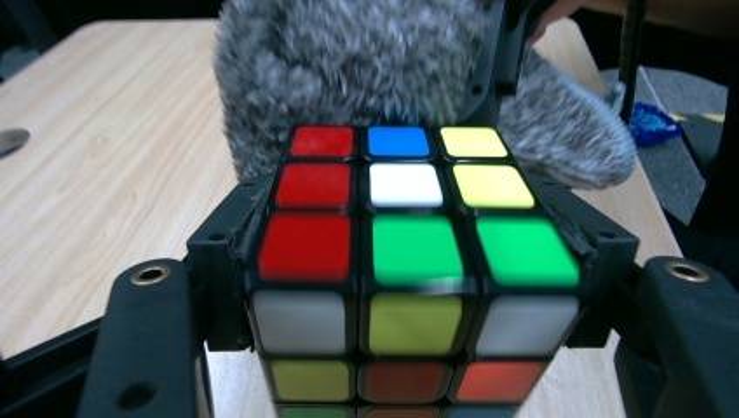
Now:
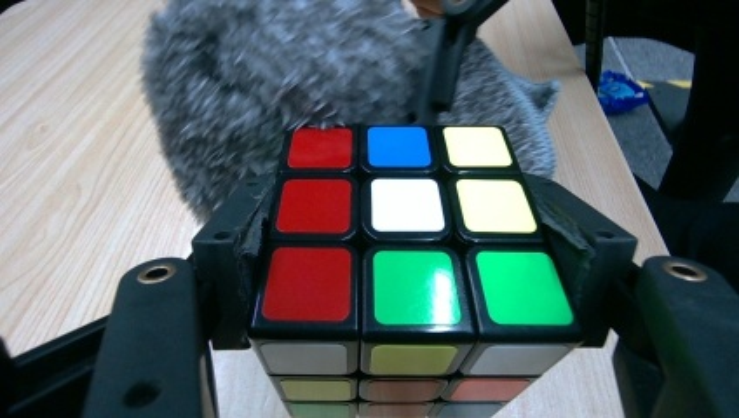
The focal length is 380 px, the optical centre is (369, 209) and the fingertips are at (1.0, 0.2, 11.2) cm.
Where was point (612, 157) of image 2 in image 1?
[641, 191]
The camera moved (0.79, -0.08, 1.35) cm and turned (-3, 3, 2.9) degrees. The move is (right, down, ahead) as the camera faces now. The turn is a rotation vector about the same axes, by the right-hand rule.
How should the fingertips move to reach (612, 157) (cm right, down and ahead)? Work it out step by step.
Same point in image 1: (641, 191)
Lens distortion: small
Without the rotation = (641, 191) rotated by (3, -3, -2.9) degrees = (611, 159)
Disparity in y = 159 − 157 = 2 px, too small to triangulate
Depth by eye ≈ 23.8 cm
Right of the camera ≈ 15.4 cm
Down from the camera ≈ -3.3 cm
From the fingertips = (right, down, depth) − fingertips = (15.4, -3.3, 23.8) − (1.0, 0.2, 11.2) = (14.4, -3.5, 12.6) cm
Between the fingers? no
